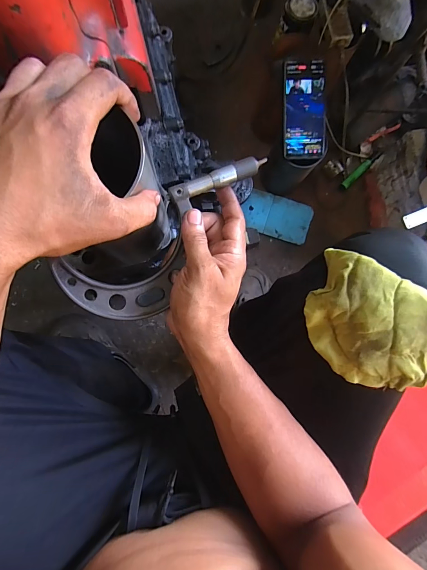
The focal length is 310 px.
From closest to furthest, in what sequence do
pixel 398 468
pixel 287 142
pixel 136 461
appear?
pixel 136 461 → pixel 398 468 → pixel 287 142

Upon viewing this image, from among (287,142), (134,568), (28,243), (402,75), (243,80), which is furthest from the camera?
(243,80)

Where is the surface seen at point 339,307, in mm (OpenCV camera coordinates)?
(109, 20, 265)

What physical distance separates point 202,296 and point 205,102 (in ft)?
2.06

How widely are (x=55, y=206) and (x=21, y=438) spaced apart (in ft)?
0.81

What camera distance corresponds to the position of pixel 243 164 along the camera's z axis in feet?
0.95

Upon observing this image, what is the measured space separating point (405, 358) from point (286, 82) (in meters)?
0.50

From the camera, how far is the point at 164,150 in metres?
0.43

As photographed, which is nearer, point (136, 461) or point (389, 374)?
point (389, 374)

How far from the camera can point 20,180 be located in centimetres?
16.8

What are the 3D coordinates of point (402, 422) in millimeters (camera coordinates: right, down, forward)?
(301, 220, 489)

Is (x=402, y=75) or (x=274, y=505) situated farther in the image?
(x=402, y=75)

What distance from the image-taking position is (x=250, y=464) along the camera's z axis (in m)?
0.28

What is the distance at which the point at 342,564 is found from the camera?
21.2 cm

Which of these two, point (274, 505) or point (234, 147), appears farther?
point (234, 147)

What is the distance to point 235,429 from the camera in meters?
0.29

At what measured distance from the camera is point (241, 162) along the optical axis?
28.9 centimetres

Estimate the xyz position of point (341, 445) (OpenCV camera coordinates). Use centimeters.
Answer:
(13.0, 16.3, 31.1)

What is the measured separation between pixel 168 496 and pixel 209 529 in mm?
49

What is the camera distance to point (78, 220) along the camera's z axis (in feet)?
0.59

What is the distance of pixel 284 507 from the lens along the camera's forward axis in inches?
10.94

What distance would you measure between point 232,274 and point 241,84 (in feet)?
2.19

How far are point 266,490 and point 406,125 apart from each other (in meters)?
0.85
